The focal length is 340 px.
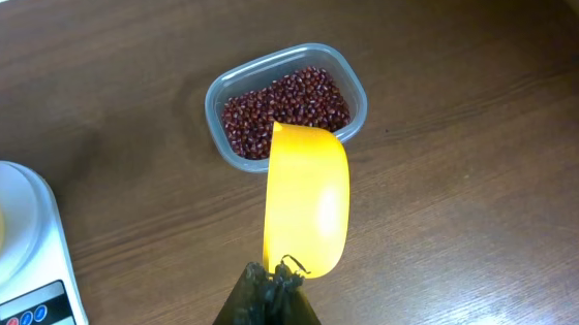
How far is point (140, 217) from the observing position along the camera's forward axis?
373mm

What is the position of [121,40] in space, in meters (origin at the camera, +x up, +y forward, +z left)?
(0.170, 0.449, 0.234)

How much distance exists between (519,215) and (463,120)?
4.98 inches

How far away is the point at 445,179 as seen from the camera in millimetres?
404

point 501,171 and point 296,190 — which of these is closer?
point 296,190

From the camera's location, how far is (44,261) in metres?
0.332

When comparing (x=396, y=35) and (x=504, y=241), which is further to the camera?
(x=396, y=35)

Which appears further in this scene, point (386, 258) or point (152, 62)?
point (152, 62)

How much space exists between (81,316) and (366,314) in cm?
29.0

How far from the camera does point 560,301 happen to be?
36.8 centimetres

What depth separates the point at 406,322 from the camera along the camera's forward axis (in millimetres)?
354

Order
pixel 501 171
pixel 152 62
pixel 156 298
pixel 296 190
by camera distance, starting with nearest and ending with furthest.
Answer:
pixel 296 190 → pixel 156 298 → pixel 501 171 → pixel 152 62

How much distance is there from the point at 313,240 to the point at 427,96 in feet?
1.282

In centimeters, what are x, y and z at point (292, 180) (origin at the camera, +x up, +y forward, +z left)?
(-0.5, 10.5, -0.1)

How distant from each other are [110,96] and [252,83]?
0.197 metres

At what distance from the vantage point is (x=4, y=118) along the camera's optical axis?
40.5cm

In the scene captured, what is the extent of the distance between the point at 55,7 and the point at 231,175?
1.217 ft

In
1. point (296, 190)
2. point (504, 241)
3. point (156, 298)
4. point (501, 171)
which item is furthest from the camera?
point (501, 171)

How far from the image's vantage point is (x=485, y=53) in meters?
0.464

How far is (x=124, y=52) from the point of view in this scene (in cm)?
44.3

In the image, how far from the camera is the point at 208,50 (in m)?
0.449

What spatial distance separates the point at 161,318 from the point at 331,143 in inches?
12.62

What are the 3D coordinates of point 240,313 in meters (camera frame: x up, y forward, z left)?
(-0.029, 0.065, 0.010)
